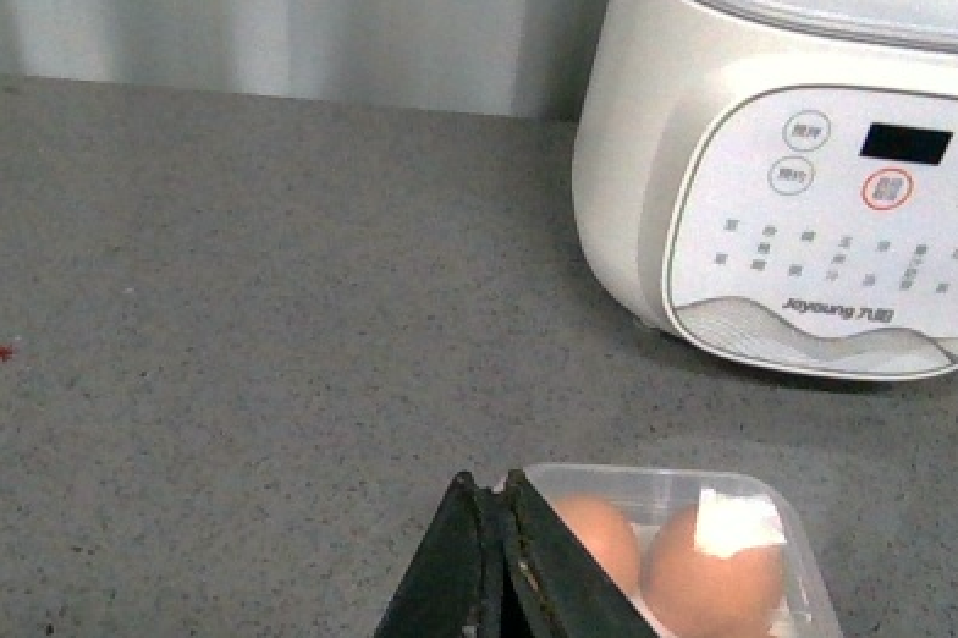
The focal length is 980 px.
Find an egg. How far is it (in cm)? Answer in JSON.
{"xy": [587, 514], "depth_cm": 30.4}
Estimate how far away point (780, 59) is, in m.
0.357
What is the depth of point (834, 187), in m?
0.373
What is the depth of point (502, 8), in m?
0.605
